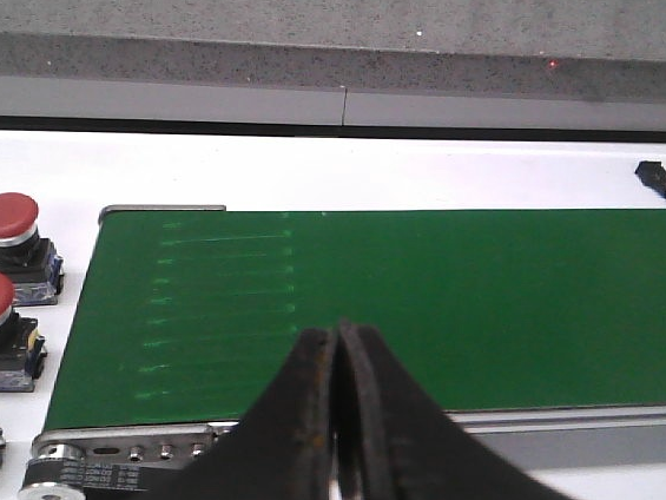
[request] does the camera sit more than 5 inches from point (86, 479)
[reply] yes
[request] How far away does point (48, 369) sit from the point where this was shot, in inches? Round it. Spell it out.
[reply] fifteen inches
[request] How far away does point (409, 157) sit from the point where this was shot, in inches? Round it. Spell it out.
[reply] twenty-two inches
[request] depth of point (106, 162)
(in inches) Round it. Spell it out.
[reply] twenty inches
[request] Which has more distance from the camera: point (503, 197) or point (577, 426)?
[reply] point (503, 197)
